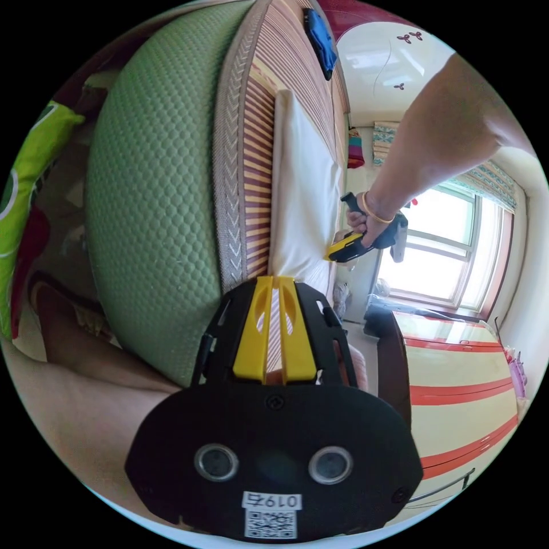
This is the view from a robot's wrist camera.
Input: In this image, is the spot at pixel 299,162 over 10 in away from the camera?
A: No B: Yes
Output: A
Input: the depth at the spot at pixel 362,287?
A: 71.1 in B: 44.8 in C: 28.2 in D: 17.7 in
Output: A
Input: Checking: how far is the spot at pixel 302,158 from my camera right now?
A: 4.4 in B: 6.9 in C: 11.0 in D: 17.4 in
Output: B
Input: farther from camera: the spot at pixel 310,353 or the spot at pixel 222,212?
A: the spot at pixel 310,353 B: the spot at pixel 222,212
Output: B
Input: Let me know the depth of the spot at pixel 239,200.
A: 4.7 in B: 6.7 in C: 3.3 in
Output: A
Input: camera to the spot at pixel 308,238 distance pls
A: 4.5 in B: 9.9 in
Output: B
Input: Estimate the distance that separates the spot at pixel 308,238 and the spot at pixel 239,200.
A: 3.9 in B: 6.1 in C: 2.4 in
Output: B
